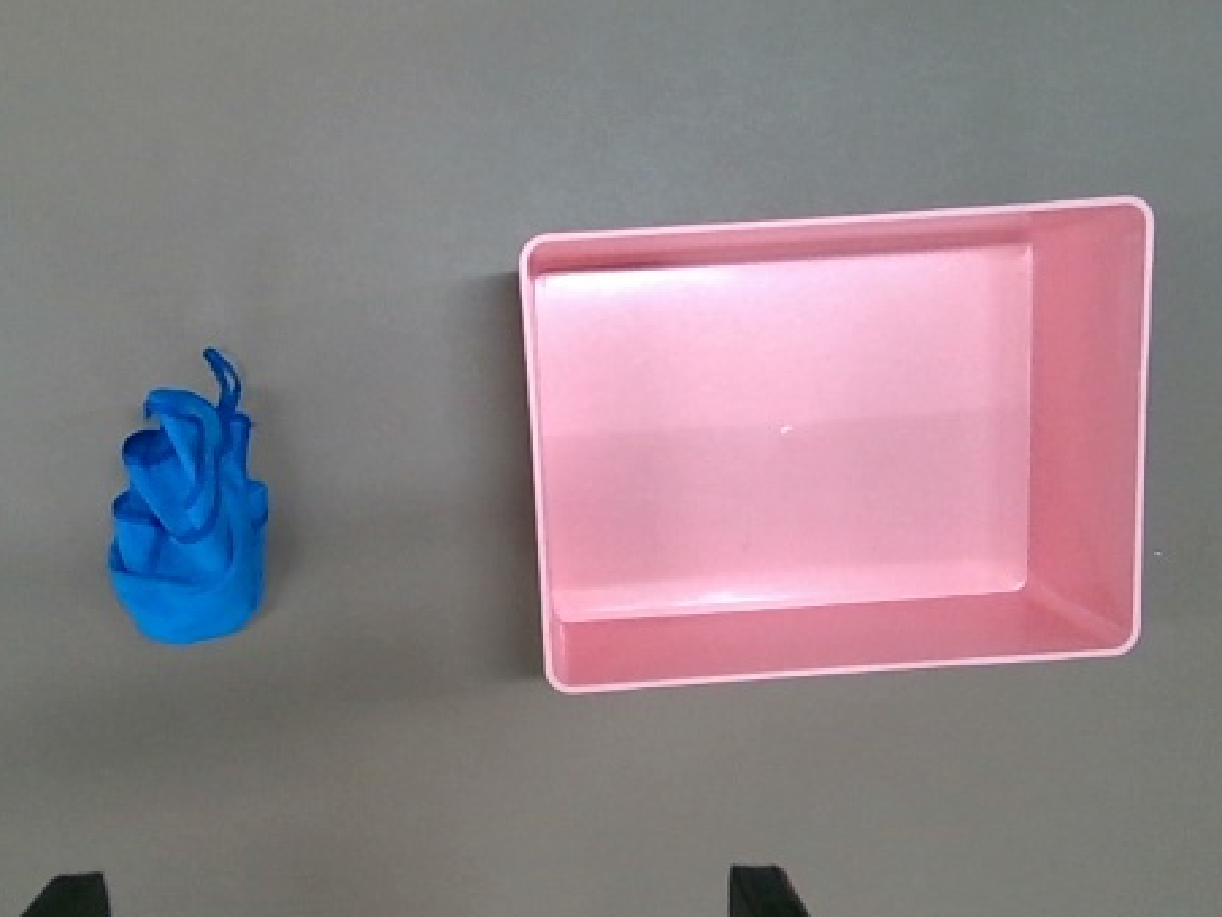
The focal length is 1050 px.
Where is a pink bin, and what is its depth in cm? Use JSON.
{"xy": [836, 447], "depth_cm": 63.5}
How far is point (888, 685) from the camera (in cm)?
66.4
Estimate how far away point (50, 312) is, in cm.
62.6
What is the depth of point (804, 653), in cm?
58.3
